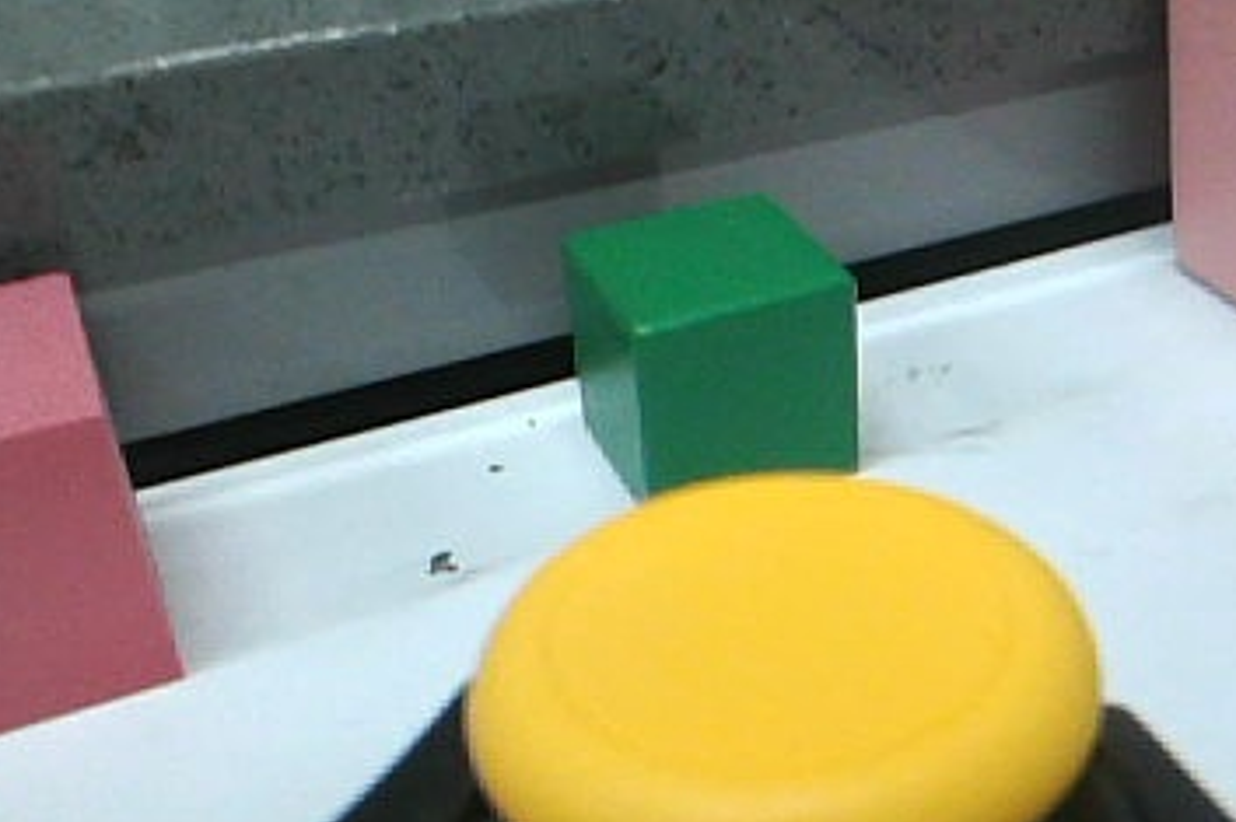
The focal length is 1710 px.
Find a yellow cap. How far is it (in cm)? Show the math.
Location: (793, 694)
Edges: (467, 701), (1097, 701)
Apparent size = 1097 - 467 = 630 px
Actual size ~ 3.7 cm
Distance from the camera = focal length * actual size / apparent size = 1710 * 3.7 / 630 = 10.0 cm
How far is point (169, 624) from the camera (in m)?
0.320
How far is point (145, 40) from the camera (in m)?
0.349
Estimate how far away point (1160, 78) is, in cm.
43.7
